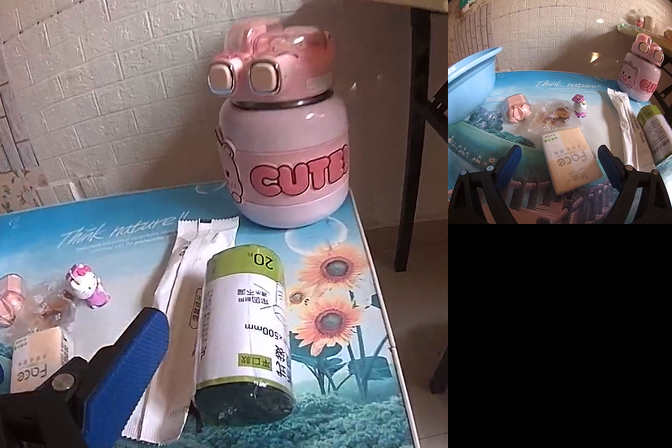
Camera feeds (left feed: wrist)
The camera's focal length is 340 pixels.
Range to the green-topped roll seen at [246, 334]? Measure in centimeters.
=> Approx. 14.4cm.
Depth estimate for the spot at [115, 391], please. Measure in centimeters.
=> Approx. 8.1cm.
How far does the camera sit from the spot at [263, 105]? Measure in centimeters.
=> Approx. 22.1cm.
Quick check: how far is the spot at [169, 86] from the green-topped roll seen at [246, 334]? Measure in centimeters.
=> Approx. 73.0cm.
